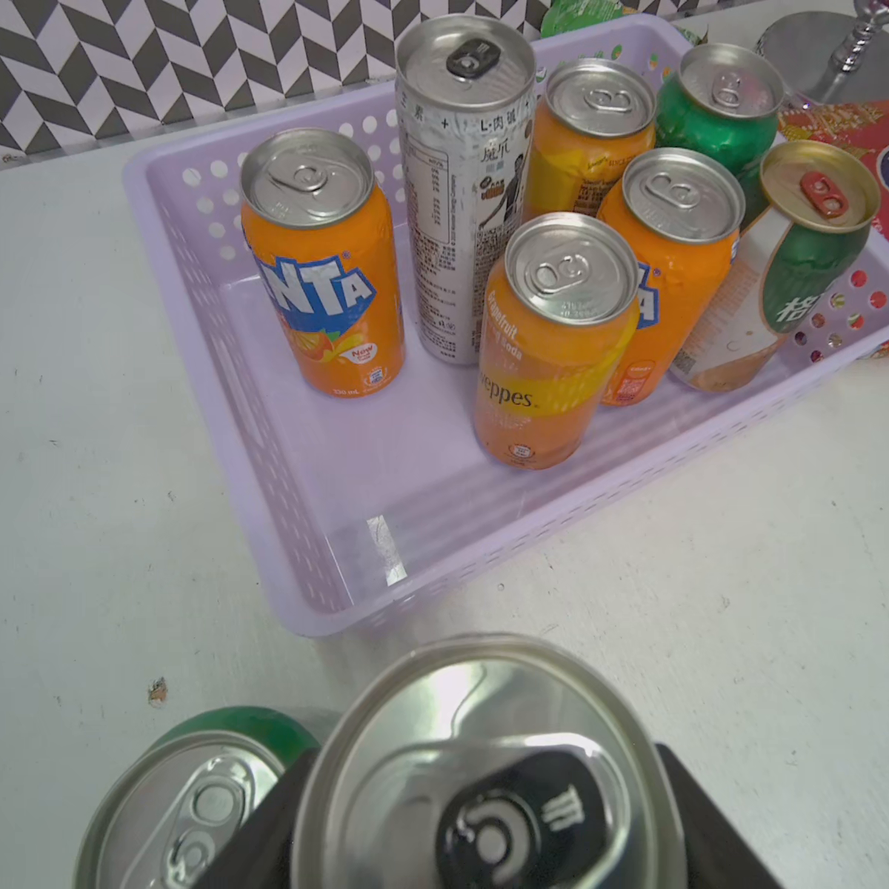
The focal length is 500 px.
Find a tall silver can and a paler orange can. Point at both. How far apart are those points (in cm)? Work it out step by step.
Tall silver can: at (475, 716), depth ~ 8.1 cm
Paler orange can: at (553, 339), depth ~ 19.7 cm
Gap in the image plane ~ 9.3 cm
Depth gap = 19.7 - 8.1 = 11.6 cm
Straight-line distance = sqrt(gap in the image plane**2 + depth gap**2) = sqrt(9.3**2 + 11.6**2) = 14.9 cm
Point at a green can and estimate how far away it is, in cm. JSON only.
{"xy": [183, 793], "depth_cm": 12.5}
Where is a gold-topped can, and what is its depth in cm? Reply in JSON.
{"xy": [800, 230], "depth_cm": 22.4}
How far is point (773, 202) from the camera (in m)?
0.226
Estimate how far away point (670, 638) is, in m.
0.264
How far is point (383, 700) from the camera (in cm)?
8.0
